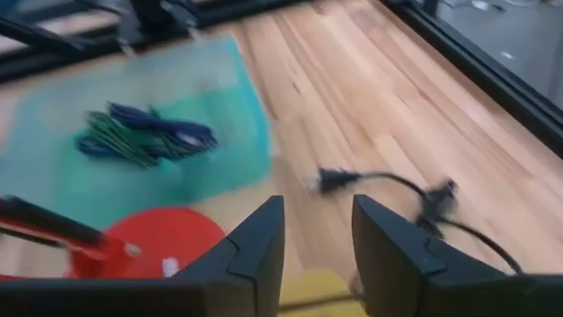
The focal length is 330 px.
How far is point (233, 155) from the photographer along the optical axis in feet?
0.97

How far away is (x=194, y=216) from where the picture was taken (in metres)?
0.29

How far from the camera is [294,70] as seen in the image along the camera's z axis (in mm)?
452

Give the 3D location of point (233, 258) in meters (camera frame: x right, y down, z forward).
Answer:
(-0.009, 0.019, 0.065)

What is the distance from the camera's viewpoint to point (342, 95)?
1.336 ft

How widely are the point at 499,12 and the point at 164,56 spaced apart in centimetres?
224.6

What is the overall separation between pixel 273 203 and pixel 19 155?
14.03 inches

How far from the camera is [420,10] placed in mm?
478

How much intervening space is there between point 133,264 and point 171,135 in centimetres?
13.3

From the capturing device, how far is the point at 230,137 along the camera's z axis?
382 millimetres

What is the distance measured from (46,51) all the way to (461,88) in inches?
23.65

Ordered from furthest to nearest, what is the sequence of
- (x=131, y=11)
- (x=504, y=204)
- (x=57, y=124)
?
(x=131, y=11)
(x=57, y=124)
(x=504, y=204)

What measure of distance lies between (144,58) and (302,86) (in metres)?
0.20

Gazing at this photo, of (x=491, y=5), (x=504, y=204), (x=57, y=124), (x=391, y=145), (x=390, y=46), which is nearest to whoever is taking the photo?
(x=504, y=204)

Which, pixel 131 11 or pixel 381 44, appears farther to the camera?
pixel 131 11

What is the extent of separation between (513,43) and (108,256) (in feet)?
7.10

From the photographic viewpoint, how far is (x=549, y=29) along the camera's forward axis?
5.855 feet

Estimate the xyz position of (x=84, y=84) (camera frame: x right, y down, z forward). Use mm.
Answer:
(-234, -88, 396)

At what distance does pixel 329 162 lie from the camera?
1.131 feet

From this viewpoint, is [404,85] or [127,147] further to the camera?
[404,85]

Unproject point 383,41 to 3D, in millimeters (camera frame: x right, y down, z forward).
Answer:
(146, -168, 470)

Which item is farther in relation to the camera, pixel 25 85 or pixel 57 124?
pixel 25 85

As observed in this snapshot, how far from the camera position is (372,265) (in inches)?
3.40
